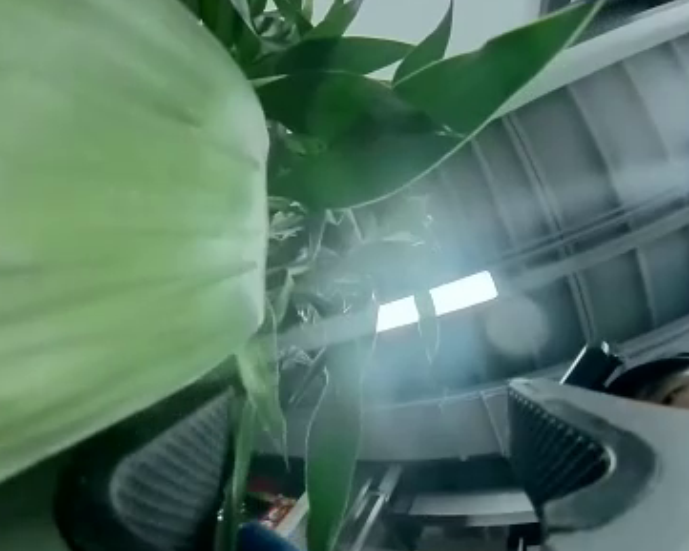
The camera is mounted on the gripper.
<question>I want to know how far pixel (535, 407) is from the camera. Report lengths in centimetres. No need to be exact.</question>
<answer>8</answer>
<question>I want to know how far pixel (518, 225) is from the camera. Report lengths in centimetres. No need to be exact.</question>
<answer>178</answer>
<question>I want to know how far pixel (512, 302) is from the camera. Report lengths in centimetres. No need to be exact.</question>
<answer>192</answer>
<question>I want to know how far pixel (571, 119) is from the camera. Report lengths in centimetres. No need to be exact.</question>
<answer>140</answer>
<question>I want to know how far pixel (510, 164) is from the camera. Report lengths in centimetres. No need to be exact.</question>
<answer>170</answer>
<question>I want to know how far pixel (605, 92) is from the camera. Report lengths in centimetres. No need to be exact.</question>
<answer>122</answer>
